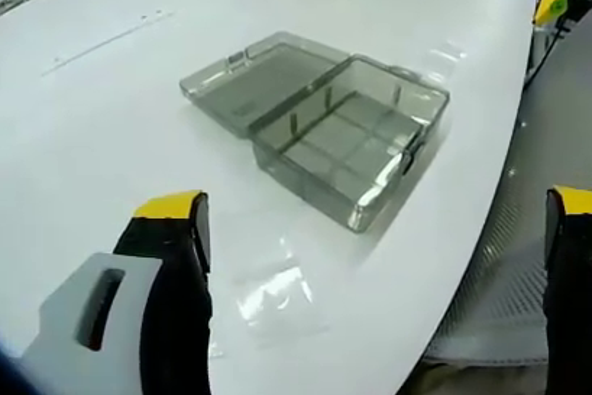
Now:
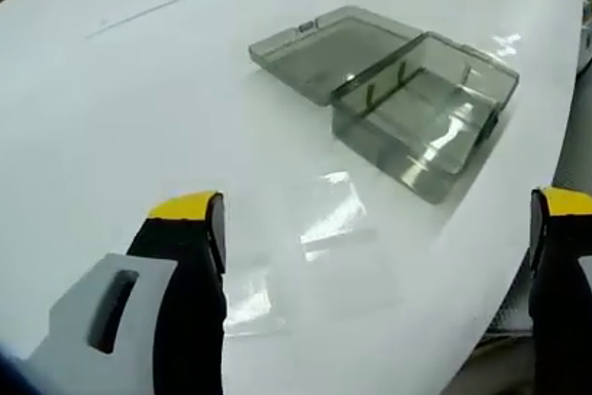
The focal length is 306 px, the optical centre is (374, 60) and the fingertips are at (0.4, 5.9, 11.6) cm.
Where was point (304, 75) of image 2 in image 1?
[229, 108]
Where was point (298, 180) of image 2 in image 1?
[224, 212]
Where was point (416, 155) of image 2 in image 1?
[340, 183]
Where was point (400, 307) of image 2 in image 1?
[327, 335]
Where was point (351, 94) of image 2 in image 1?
[271, 126]
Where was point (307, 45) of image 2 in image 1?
[237, 76]
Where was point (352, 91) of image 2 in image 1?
[273, 123]
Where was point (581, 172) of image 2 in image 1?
[530, 190]
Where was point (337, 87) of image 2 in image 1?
[256, 120]
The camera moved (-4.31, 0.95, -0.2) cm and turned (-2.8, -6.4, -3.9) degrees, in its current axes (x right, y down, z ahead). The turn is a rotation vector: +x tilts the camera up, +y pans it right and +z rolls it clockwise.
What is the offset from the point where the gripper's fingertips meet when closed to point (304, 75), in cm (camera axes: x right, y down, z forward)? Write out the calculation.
Same point in image 1: (229, 108)
Lens distortion: too large to triangulate
Depth ≈ 27.9 cm
Right of the camera = (x − centre x) × depth / focal length = (304 − 374) × 27.9 / 306 = -6.4 cm
Down from the camera = (y − centre y) × depth / focal length = (75 − 60) × 27.9 / 306 = 1.4 cm
From the fingertips = (right, down, depth) − fingertips = (-6.4, 1.4, 27.9) − (0.4, 5.9, 11.6) = (-6.8, -4.5, 16.3) cm
If I closed now, would that point be between the fingertips? no
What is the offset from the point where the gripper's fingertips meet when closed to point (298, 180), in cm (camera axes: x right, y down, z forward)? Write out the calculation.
Same point in image 1: (224, 212)
Lens distortion: too large to triangulate
Depth ≈ 21.7 cm
Right of the camera ≈ -5.8 cm
Down from the camera ≈ 9.2 cm
From the fingertips = (right, down, depth) − fingertips = (-5.8, 9.2, 21.7) − (0.4, 5.9, 11.6) = (-6.2, 3.3, 10.1) cm
If I closed now, would that point be between the fingertips? no
